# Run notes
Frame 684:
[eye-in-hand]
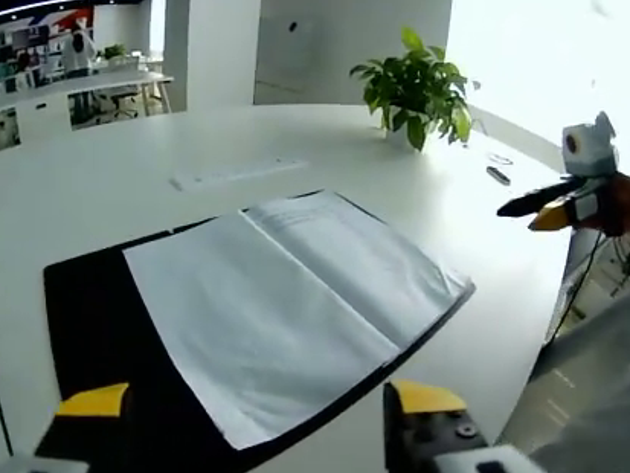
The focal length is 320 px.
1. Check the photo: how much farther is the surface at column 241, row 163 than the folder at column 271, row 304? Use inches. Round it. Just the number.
13
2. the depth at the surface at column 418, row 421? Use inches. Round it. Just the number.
3
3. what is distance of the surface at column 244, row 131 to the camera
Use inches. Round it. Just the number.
34
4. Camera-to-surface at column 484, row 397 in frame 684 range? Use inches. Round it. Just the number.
11
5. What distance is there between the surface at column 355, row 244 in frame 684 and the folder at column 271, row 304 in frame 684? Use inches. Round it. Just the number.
6
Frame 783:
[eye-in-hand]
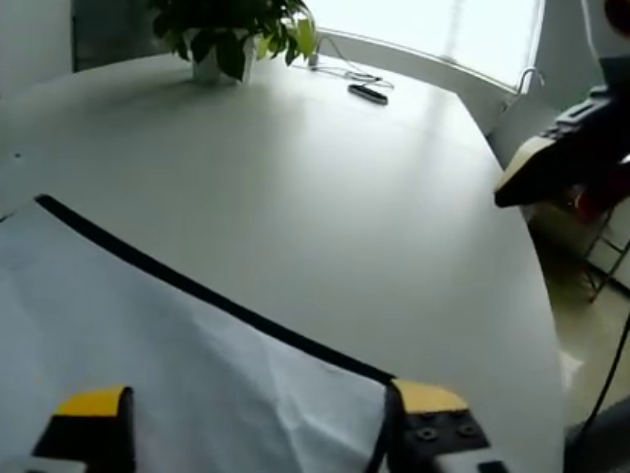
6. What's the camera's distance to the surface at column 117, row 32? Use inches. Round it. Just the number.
83
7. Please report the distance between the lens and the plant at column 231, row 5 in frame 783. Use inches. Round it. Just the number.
18
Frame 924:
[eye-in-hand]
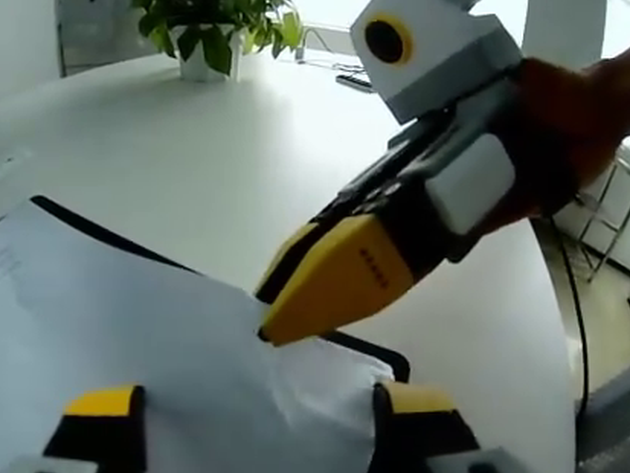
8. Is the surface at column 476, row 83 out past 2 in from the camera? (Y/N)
Y
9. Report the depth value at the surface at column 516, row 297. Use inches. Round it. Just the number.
8
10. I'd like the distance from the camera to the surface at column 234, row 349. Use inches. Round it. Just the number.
5
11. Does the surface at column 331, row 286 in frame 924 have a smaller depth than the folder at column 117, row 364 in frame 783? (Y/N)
Y
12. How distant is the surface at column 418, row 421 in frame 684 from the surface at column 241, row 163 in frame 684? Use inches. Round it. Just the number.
25
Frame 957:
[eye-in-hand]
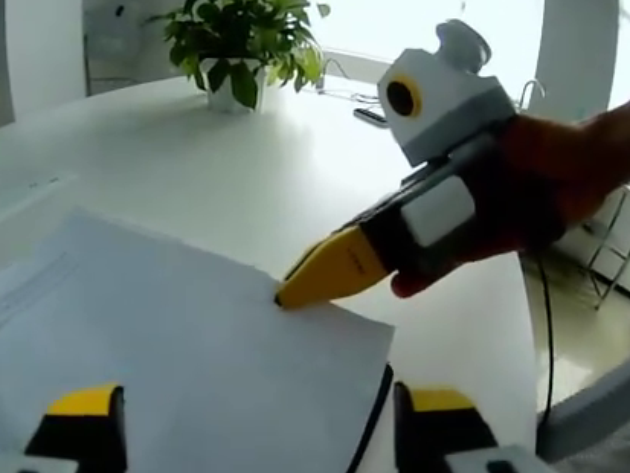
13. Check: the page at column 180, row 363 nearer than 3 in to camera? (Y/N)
N
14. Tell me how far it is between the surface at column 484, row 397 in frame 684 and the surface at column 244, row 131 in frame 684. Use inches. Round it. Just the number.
33
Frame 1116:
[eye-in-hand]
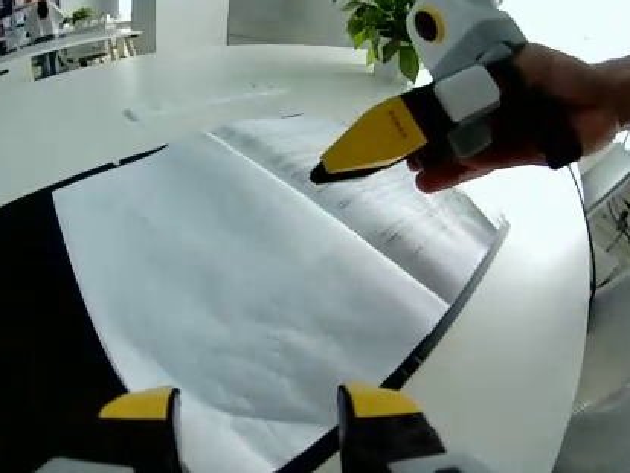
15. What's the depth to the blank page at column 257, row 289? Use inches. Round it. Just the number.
7
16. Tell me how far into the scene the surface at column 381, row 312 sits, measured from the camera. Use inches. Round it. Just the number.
8
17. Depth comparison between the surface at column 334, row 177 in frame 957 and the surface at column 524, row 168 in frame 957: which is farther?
surface at column 334, row 177 in frame 957
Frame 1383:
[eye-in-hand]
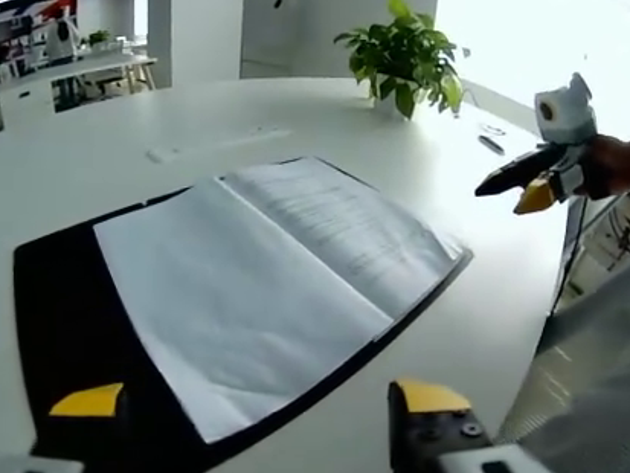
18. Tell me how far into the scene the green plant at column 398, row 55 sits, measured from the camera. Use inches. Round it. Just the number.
31
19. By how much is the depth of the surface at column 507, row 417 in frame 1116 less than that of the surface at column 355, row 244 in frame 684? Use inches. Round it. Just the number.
11
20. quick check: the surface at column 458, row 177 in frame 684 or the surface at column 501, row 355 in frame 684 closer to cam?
surface at column 501, row 355 in frame 684
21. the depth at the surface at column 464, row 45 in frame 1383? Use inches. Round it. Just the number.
79
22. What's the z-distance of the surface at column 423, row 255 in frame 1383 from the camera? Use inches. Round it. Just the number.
14
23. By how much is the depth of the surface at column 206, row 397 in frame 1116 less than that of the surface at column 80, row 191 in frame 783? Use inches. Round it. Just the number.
4
